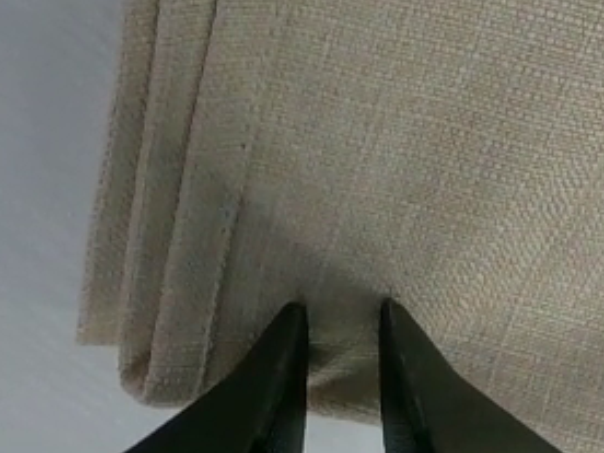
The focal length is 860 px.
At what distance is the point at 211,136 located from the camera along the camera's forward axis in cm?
12.9

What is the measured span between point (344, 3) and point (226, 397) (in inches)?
2.18

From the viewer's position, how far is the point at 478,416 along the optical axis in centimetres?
9.6

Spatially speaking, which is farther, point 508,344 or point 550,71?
point 508,344

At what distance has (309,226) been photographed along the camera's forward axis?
0.136 meters

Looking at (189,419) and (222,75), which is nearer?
(189,419)

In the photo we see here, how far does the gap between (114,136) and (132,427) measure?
0.061 m

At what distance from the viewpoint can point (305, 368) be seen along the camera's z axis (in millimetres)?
131

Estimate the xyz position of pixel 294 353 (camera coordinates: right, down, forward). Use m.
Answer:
(-0.001, 0.018, 0.124)

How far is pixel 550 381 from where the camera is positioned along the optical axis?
147mm

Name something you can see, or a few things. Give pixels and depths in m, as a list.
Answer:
- napkin [598,22]: 0.118 m

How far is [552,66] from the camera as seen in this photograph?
121 millimetres

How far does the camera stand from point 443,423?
94 millimetres

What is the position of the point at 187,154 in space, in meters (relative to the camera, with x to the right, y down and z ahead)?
(-0.017, -0.011, 0.130)

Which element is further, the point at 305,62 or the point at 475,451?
the point at 305,62

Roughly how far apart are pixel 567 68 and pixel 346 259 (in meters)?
0.045

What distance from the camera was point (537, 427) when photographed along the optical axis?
0.150 m

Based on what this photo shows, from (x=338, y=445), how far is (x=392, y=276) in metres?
0.043
